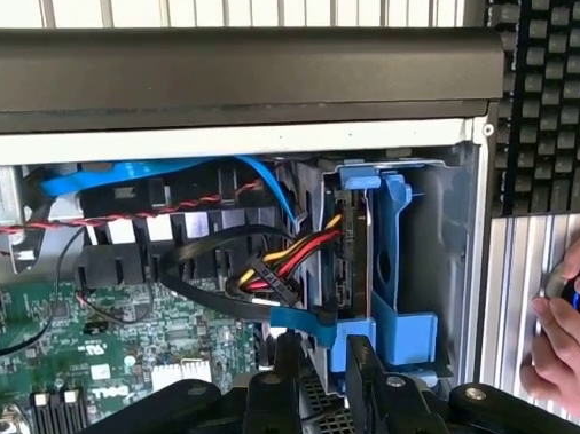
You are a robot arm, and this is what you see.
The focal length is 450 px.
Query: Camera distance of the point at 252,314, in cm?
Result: 17.0 centimetres
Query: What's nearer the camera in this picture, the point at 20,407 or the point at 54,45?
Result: the point at 54,45
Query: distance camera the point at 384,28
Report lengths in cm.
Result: 18.5 centimetres
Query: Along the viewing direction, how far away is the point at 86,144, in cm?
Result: 16.9 centimetres
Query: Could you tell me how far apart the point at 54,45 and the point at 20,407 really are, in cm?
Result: 29.9 centimetres
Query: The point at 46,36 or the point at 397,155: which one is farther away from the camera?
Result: the point at 397,155
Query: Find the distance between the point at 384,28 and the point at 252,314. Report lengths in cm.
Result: 12.7 centimetres
